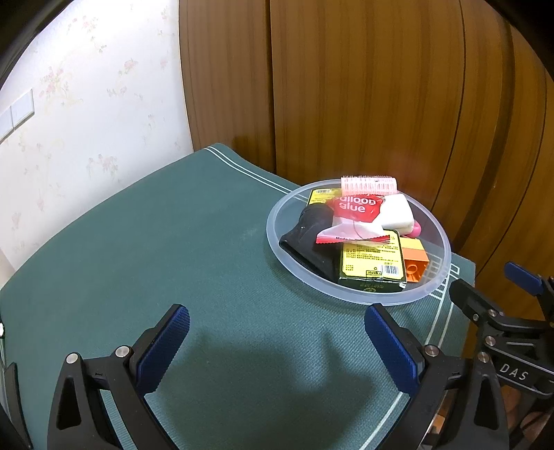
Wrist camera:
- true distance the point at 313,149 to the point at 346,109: 93 millimeters
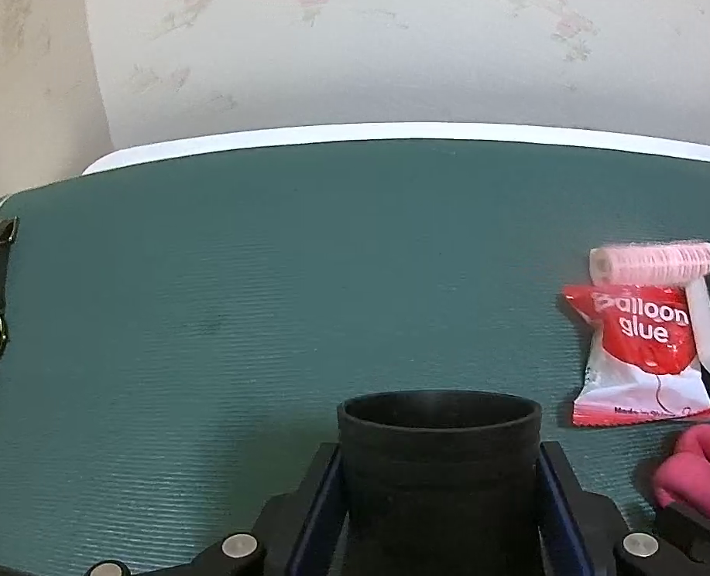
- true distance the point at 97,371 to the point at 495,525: 185 millimeters
